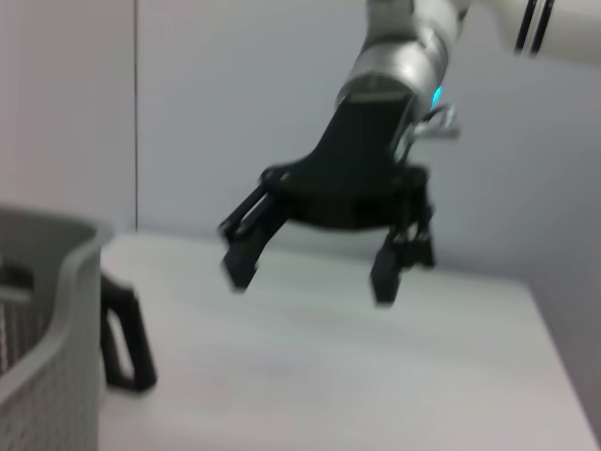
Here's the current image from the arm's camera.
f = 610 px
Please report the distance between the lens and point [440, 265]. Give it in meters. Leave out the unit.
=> 0.871
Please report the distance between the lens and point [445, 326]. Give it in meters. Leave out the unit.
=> 0.693
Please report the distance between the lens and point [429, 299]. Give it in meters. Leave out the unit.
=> 0.760
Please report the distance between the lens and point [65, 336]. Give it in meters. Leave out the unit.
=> 0.297
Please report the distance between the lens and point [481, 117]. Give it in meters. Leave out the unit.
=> 0.805
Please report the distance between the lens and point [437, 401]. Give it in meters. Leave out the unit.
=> 0.549
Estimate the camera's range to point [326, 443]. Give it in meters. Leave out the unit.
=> 0.479
